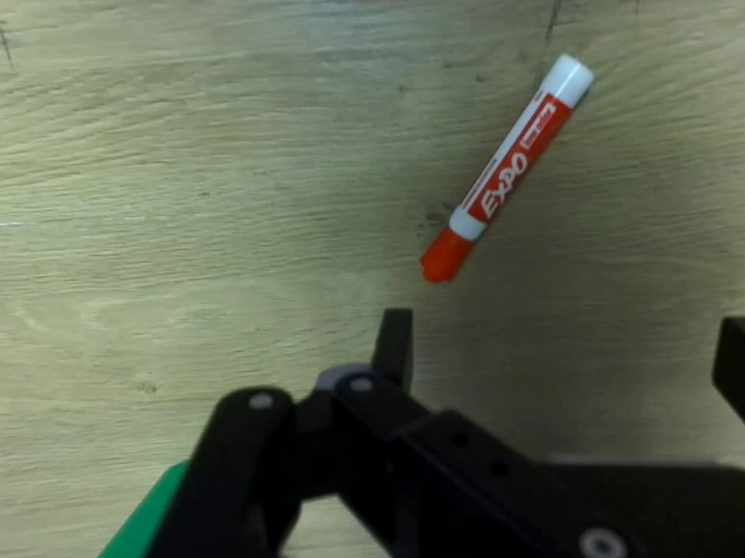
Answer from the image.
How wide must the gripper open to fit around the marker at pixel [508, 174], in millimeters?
About 18 millimeters, judging by the image.
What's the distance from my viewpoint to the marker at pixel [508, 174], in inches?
About 10.4 inches from the camera.
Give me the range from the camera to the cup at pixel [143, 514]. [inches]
The depth is 11.3 inches.
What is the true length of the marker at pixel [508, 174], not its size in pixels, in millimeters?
around 123 millimeters
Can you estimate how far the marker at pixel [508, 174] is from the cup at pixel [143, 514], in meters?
They're about 0.248 meters apart.
